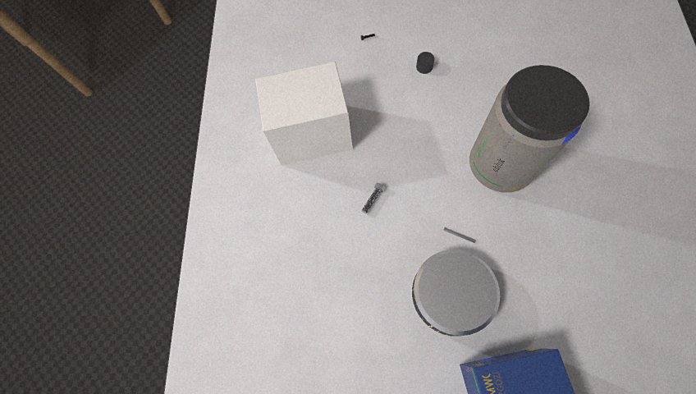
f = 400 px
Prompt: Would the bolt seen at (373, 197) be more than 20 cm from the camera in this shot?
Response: Yes.

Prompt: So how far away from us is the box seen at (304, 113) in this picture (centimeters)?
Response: Roughly 42.0 cm from the viewpoint.

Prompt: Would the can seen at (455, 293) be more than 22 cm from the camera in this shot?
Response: Yes.

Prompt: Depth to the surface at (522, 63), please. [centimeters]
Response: It's about 52.4 cm away.

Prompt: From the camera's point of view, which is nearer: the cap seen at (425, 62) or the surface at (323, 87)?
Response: The nearer one is the surface at (323, 87).

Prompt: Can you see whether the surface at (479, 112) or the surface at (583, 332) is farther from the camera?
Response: The surface at (479, 112), by depth.

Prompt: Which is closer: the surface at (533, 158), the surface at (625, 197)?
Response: Going with the surface at (533, 158).

